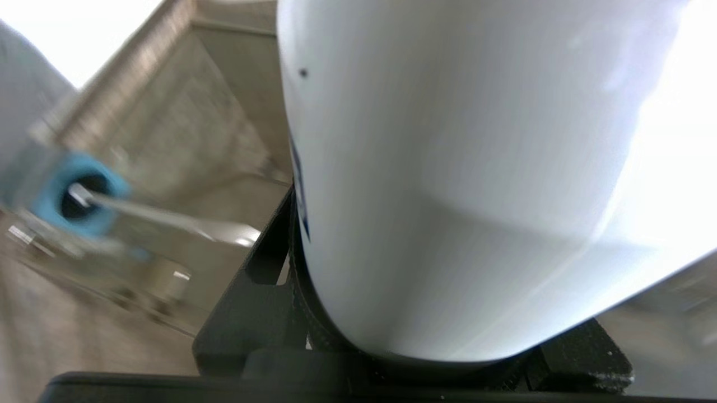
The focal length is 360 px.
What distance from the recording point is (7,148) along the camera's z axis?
0.502m

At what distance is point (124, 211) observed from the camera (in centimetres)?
55.8

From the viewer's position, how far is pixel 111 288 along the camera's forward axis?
52.0 cm

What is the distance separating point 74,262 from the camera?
54.9cm

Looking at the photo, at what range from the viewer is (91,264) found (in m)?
0.543

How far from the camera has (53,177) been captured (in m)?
0.471

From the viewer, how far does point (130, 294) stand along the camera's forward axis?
512mm

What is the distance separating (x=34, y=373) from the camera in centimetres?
63.5

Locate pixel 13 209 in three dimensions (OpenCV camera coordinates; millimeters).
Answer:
(-446, 7, 457)

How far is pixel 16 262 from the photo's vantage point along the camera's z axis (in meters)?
0.584
